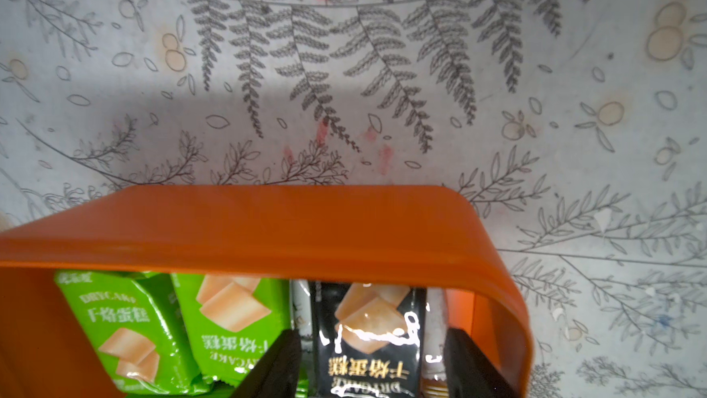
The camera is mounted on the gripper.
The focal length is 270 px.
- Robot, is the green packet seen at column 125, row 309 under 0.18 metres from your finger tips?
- yes
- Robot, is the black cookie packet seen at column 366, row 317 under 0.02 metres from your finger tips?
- yes
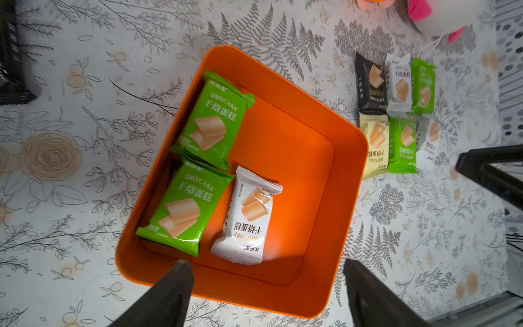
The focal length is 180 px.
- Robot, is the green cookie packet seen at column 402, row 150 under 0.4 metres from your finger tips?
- yes
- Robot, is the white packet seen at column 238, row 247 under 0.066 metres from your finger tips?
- no
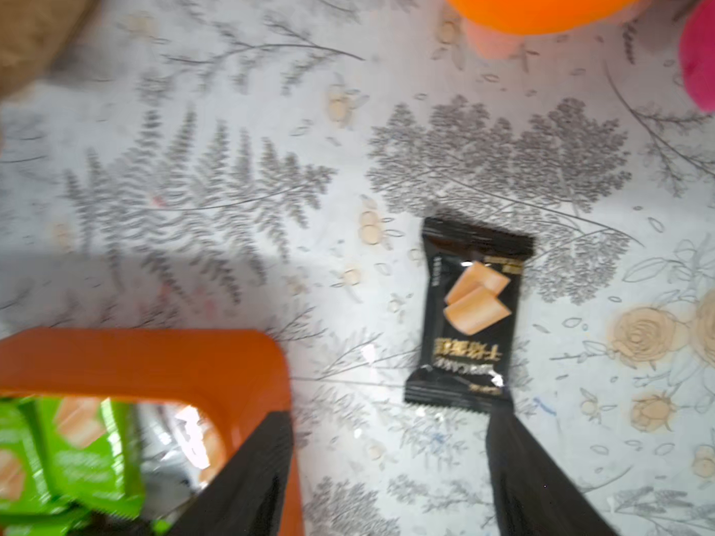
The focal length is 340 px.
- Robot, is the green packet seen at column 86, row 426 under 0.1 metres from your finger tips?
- no
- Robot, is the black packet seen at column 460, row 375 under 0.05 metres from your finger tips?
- no
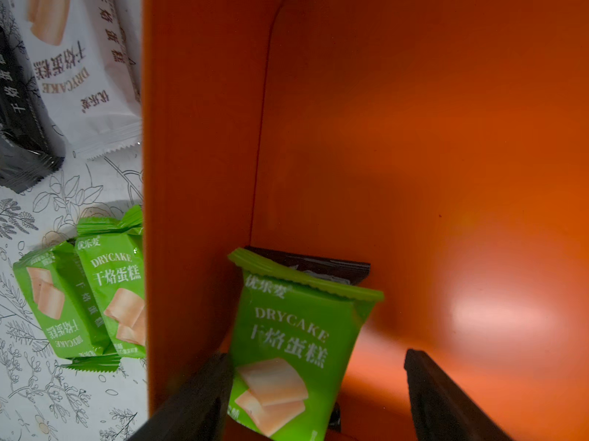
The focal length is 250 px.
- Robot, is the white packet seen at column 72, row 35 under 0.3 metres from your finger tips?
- yes
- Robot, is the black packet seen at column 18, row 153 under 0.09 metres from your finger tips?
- no
